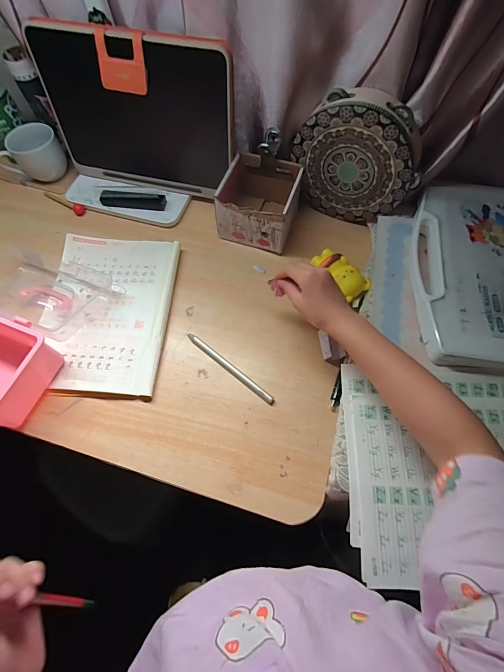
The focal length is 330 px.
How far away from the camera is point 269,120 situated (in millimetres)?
499

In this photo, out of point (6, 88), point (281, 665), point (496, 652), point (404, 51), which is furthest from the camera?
point (6, 88)

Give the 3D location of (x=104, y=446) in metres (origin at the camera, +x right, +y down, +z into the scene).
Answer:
(-0.184, 0.137, 0.414)

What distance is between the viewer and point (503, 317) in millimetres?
397

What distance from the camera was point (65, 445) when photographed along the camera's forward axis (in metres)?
0.417

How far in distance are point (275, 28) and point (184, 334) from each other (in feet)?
1.291

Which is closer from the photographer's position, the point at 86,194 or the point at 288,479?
the point at 288,479

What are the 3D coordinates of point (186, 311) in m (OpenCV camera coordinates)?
(-0.097, -0.036, 0.492)

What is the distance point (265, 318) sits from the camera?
48.5cm

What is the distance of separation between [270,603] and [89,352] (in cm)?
35.8

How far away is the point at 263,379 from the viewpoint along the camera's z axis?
1.459 ft

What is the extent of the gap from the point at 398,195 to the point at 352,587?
481 mm

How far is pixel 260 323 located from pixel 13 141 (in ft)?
1.747

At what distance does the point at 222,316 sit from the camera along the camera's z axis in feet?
1.618

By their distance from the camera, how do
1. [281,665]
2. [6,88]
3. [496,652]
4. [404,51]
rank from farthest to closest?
[6,88] > [404,51] > [281,665] > [496,652]

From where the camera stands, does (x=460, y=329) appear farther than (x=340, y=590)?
Yes

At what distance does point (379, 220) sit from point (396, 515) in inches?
15.98

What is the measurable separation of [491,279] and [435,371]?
14.3 cm

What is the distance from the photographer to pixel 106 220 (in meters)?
0.578

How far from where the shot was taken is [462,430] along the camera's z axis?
11.24 inches

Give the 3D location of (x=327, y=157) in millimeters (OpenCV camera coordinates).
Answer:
(109, -259, 483)

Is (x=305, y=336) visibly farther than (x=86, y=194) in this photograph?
No

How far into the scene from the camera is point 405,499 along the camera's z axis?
0.340m
